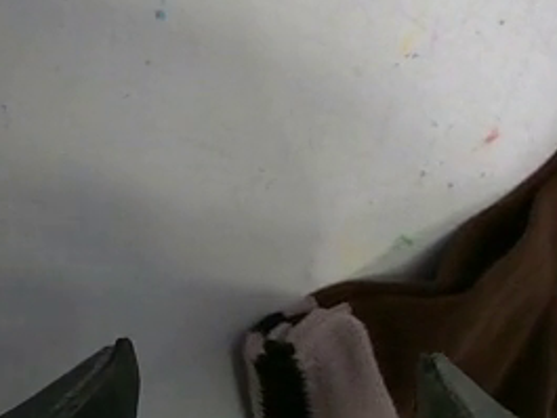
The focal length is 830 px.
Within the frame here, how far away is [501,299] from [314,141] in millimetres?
89

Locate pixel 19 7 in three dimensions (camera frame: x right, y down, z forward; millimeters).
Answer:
(-39, -31, 129)

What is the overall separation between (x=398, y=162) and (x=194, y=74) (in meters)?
0.065

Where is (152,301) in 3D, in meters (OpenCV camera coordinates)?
(-0.025, 0.019, 0.164)

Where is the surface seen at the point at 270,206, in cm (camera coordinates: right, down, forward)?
(-0.2, 0.0, 17.7)

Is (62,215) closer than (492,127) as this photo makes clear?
Yes

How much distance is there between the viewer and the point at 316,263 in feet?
0.632

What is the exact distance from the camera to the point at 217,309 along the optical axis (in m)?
0.177

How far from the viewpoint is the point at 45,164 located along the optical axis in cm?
14.0

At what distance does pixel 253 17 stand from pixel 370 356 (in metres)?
0.076

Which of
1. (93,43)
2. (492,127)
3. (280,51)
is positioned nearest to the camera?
(93,43)

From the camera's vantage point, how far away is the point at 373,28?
17.9 cm

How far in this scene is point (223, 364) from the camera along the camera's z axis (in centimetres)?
18.3

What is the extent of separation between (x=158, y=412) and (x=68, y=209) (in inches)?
2.12

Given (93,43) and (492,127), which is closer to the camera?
(93,43)

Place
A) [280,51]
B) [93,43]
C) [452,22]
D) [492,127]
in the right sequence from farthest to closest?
1. [492,127]
2. [452,22]
3. [280,51]
4. [93,43]

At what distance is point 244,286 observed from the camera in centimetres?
18.0

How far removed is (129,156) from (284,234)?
0.045 metres

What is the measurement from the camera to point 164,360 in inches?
6.76

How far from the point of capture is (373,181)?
196 millimetres

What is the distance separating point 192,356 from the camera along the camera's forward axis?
0.579 feet

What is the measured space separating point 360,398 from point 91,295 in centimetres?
6.3
